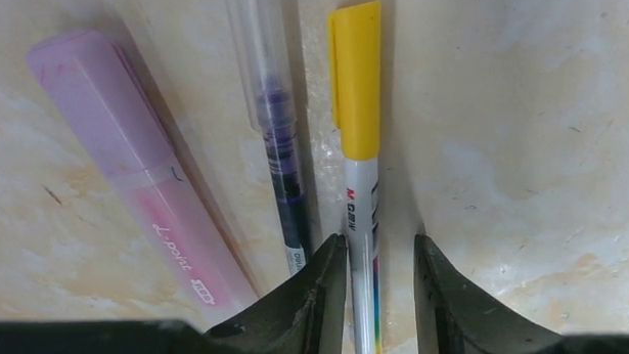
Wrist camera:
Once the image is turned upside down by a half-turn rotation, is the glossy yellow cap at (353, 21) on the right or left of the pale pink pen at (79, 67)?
Left.
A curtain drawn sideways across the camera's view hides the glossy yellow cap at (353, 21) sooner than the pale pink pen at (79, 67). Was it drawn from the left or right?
Right.
